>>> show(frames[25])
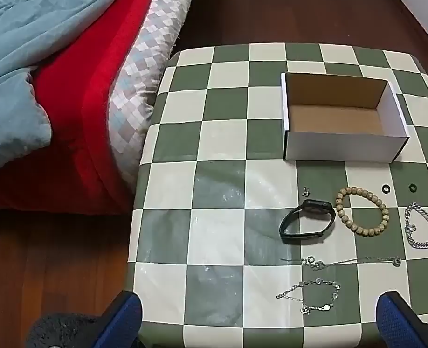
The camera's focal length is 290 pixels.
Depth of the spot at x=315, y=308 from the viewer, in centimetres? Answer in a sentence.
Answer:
It's roughly 30.2 centimetres from the lens.
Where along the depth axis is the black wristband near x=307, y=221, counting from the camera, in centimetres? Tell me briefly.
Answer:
35.9 centimetres from the camera.
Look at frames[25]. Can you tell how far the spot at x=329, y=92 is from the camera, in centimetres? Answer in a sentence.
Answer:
That's 42.3 centimetres.
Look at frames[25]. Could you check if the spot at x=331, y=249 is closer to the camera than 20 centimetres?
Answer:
Nope
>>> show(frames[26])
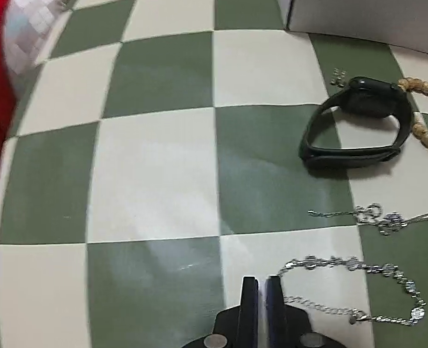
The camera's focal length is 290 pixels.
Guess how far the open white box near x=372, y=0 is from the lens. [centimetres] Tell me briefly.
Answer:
Somewhere near 15.9 centimetres.
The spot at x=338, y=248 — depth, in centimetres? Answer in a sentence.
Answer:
It's 13.2 centimetres away.
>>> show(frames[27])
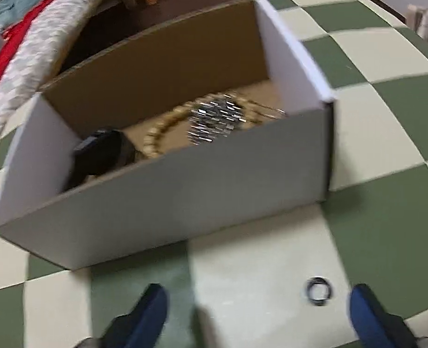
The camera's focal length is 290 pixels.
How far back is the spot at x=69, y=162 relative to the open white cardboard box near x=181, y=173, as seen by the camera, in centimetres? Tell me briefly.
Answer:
Roughly 9.6 centimetres.
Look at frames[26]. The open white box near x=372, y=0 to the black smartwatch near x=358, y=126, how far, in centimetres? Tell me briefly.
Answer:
Close to 10.4 centimetres.
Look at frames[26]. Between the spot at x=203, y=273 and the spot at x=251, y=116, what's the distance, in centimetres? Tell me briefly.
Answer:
About 9.3 centimetres, straight-line.
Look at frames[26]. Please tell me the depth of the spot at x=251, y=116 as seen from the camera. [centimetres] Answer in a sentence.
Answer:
I'd estimate 16.8 centimetres.
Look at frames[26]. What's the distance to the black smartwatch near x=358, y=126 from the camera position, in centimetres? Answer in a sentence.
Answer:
It's 16.2 centimetres away.
